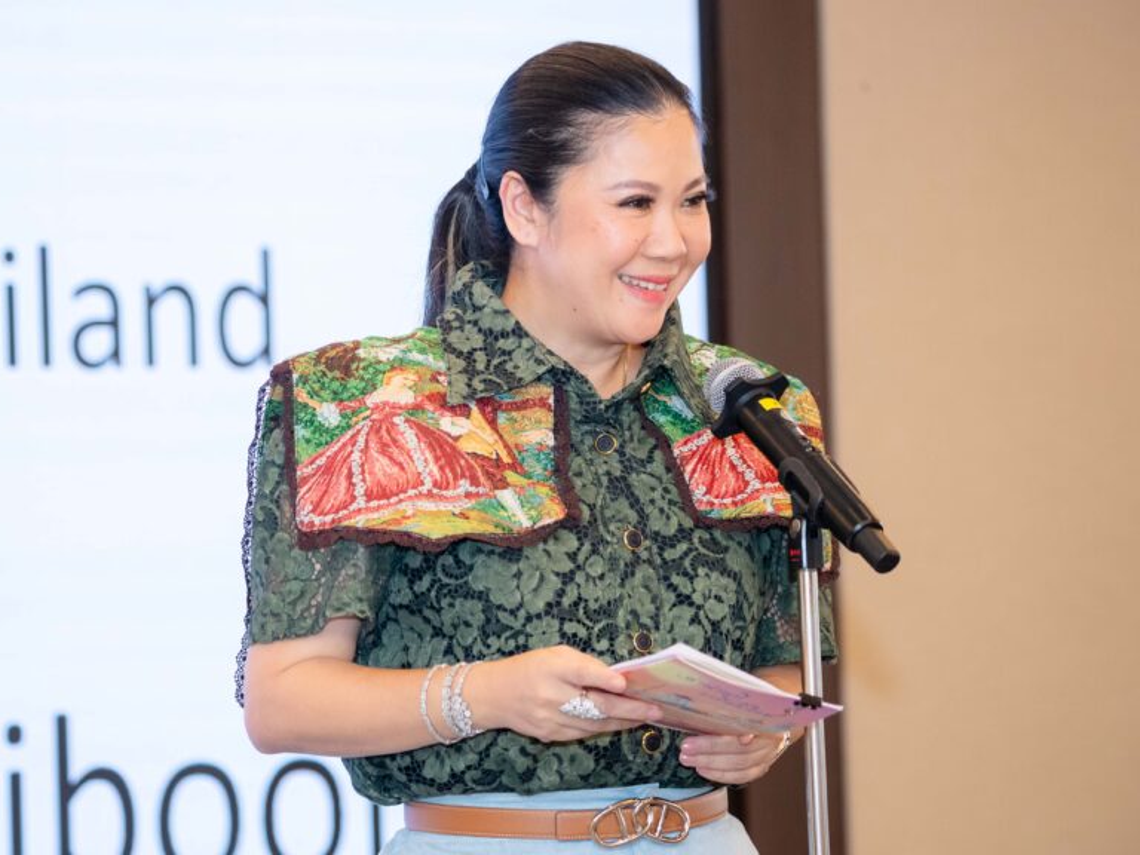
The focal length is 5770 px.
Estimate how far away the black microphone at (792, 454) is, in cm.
431.0
